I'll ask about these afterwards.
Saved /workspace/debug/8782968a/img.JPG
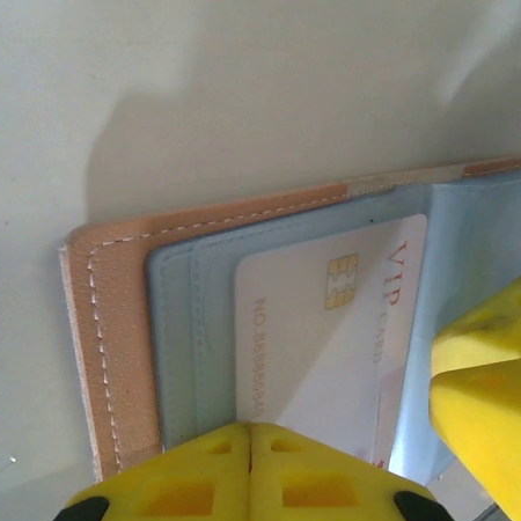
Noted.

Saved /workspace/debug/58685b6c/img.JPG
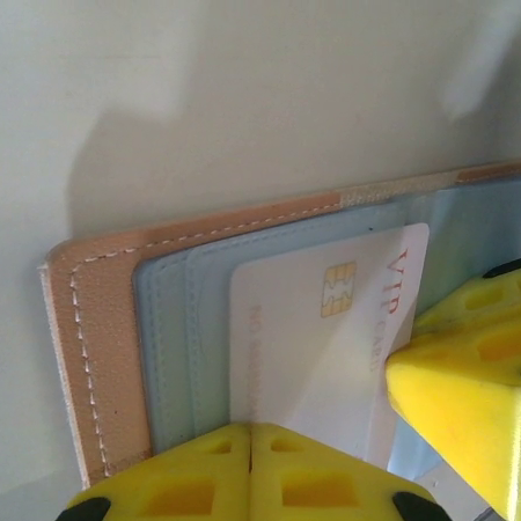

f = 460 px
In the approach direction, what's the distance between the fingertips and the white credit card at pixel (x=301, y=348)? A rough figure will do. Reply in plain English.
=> The white credit card at pixel (x=301, y=348) lies ahead of the gripper tips, along the gripper axis, by 1 cm.
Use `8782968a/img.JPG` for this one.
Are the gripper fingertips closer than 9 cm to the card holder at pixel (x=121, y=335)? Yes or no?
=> yes
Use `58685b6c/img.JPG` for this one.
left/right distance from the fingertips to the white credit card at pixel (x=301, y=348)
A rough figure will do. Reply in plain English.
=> The left/right displacement of the white credit card at pixel (x=301, y=348) relative to the tool tip is 1 cm to the right.
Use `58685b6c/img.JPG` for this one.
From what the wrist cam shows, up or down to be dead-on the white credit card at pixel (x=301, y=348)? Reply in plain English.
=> In the camera picture, the vertical way to aim at the white credit card at pixel (x=301, y=348) is up.
